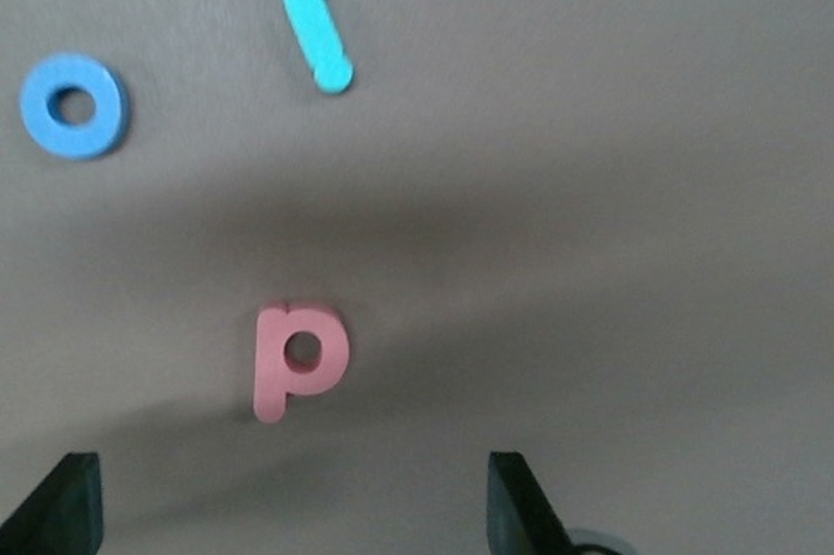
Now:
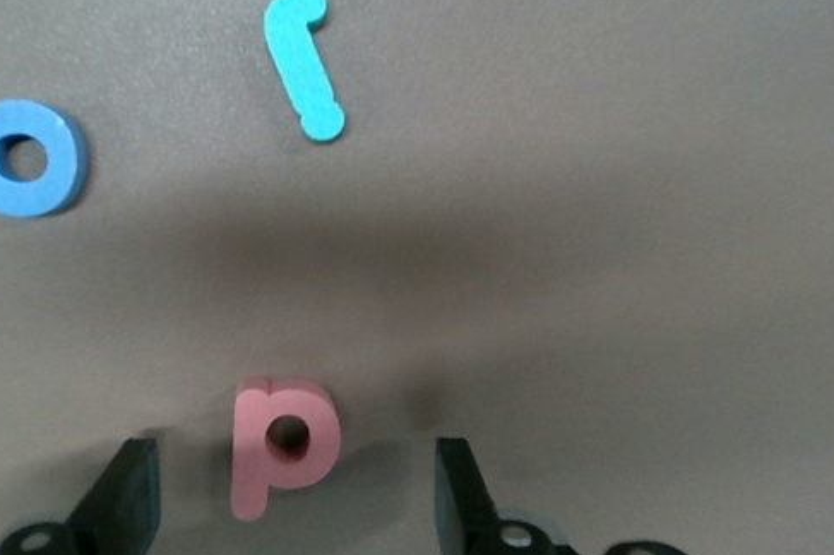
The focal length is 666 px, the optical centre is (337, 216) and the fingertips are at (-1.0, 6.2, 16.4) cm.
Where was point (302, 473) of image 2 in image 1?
[315, 381]
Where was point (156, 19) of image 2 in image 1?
out of view
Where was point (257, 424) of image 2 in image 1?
[276, 338]
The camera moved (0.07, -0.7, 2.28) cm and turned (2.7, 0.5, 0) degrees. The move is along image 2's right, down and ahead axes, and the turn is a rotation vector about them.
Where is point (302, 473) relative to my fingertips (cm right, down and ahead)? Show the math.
Same point in image 1: (315, 381)
Lens distortion: small
Corrected for the turn = (315, 381) rotated by (-2.7, -0.5, 0) degrees = (309, 415)
Shift in y = 415 - 473 = -58 px
Pixels from centre = 415 - 216 = 199 px
Depth = (focal length × move down - pixels from centre × move ahead) / shift = (666 × (-0.7) - 199 × 2.28) / (-58) = (-466.2 - 453.72) / (-58) = -919.92 / (-58) = 15.9 cm
Right of the camera = (x - centre x) × depth / focal length = (302 - 337) × 15.9 / 666 = -0.8 cm
Down from the camera = (y - centre y) × depth / focal length = (473 - 216) × 15.9 / 666 = 6.1 cm
Offset = (right, down, depth) - fingertips = (-0.8, 6.1, 15.9) - (-1.0, 6.2, 16.4) = (0.2, -0.1, -0.5) cm
Would the fingertips close on that exact spot? yes
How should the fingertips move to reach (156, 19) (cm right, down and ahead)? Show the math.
Same point in image 1: out of view, so can't triangulate
Depth by eye ≈ 14.7 cm
Right of the camera = (x - centre x) × depth / focal length = (156 - 337) × 14.7 / 666 = -4.0 cm
Down from the camera = (y - centre y) × depth / focal length = (19 - 216) × 14.7 / 666 = -4.3 cm
Offset = (right, down, depth) - fingertips = (-4.0, -4.3, 14.7) - (-1.0, 6.2, 16.4) = (-3.0, -10.5, -1.7) cm
Would the fingertips close on that exact spot? no
